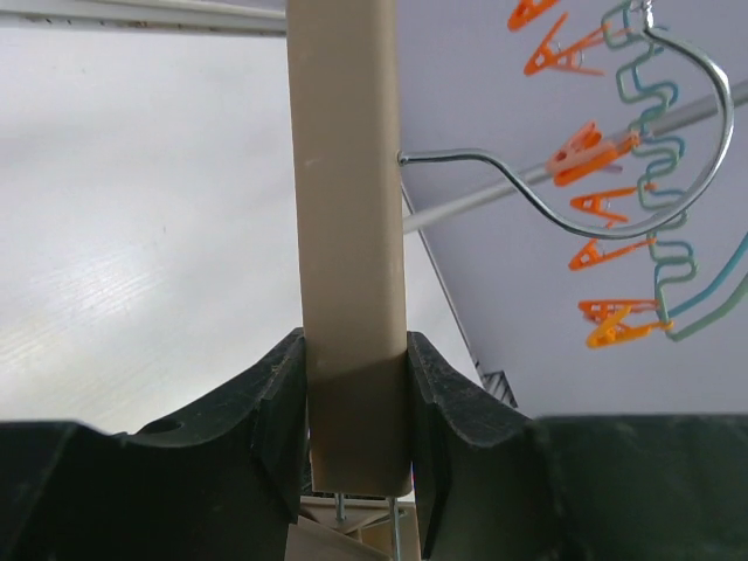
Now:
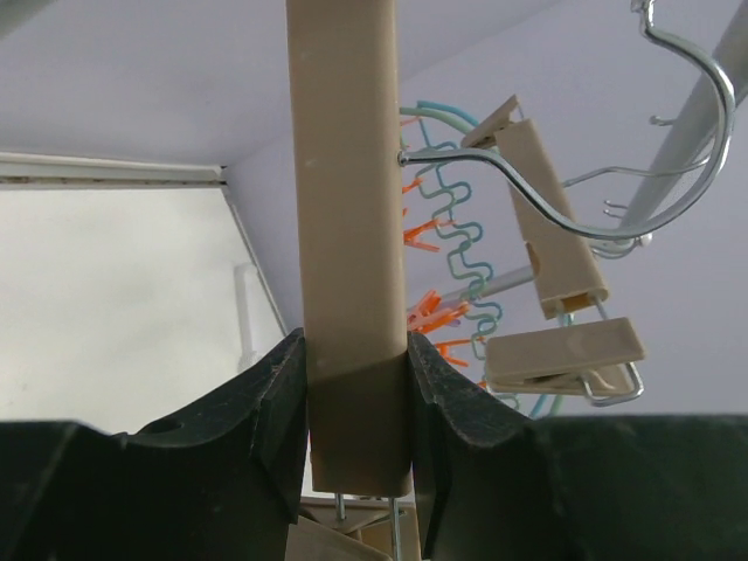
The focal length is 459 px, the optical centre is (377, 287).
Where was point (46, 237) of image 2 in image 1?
[171, 87]
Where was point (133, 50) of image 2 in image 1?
out of view
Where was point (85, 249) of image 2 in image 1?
[209, 102]
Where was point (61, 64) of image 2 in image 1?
out of view
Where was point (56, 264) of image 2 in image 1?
[183, 115]
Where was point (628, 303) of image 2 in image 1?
out of view
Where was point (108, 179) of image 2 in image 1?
[225, 29]
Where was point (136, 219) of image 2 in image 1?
[255, 73]
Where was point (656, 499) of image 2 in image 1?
on the gripper
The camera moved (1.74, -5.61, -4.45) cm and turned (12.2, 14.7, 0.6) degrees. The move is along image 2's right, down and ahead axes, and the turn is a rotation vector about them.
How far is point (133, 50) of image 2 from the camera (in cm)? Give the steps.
Same point in image 1: out of view, so can't triangulate
Depth by eye ≈ 40.6 cm
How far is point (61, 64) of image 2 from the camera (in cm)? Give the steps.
Same point in image 1: out of view, so can't triangulate
Depth by eye ≈ 38.5 cm
